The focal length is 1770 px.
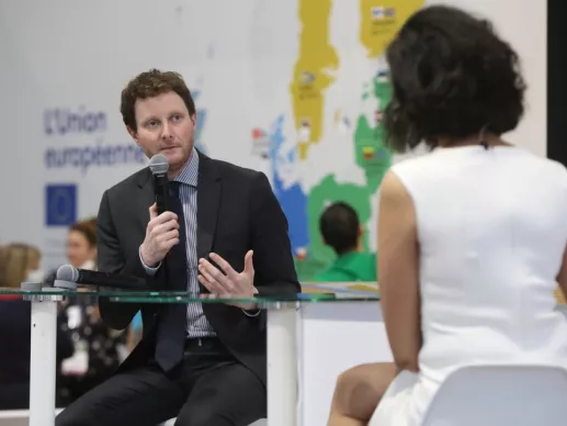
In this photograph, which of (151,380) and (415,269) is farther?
(151,380)

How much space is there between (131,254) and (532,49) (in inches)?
213

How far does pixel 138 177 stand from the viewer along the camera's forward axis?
15.9 feet

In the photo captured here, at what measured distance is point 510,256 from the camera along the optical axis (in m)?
2.81

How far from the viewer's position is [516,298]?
9.18 ft

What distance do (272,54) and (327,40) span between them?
42 centimetres

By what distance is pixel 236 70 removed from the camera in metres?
10.6

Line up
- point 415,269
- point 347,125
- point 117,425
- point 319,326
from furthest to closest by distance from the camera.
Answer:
point 347,125, point 319,326, point 117,425, point 415,269

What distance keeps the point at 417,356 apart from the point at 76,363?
574 centimetres

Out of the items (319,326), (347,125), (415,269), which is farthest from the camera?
(347,125)

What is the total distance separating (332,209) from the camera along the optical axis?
33.1ft

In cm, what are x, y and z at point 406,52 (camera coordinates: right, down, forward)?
(21, -27, 302)

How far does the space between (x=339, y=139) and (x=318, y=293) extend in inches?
264

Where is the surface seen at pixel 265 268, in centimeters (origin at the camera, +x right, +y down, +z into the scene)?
(-5, 14, 456)

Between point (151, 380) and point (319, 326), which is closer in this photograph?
point (151, 380)

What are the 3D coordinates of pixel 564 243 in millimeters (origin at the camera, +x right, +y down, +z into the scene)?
(459, 49, 2891)

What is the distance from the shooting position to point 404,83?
9.93 ft

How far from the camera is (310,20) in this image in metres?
10.3

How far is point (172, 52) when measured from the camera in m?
11.0

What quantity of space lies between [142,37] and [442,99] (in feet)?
27.1

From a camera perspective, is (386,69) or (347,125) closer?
(386,69)

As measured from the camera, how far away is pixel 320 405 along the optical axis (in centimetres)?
574

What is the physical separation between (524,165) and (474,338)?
1.05ft
